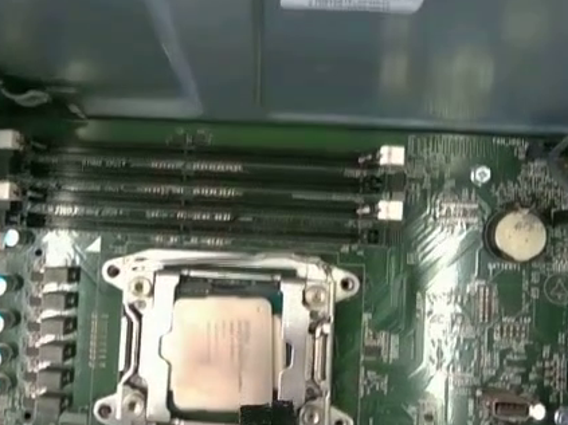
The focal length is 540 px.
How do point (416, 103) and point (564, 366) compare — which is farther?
point (564, 366)

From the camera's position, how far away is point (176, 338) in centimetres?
20.2

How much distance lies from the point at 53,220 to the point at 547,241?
7.84 inches

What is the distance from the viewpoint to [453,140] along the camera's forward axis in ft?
0.730

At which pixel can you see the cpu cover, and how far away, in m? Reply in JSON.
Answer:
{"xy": [317, 329], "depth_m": 0.208}

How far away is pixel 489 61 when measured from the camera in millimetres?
150

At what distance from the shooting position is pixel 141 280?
0.203 m

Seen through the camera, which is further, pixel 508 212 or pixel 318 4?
pixel 508 212

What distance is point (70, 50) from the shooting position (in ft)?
0.488

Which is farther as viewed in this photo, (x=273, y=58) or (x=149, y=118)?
(x=149, y=118)

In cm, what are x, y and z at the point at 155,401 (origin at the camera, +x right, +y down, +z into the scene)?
(-5.0, 7.3, 20.0)

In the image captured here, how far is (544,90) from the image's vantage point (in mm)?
175

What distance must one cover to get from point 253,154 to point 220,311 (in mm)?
64

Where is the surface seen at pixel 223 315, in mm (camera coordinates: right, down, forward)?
(-23, 40, 204)

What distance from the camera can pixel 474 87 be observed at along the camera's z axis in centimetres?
17.3

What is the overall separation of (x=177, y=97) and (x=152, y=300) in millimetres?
80

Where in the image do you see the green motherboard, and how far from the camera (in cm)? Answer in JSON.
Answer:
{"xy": [457, 323], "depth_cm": 21.7}

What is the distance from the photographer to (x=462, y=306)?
0.715 ft

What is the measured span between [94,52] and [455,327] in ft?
0.549
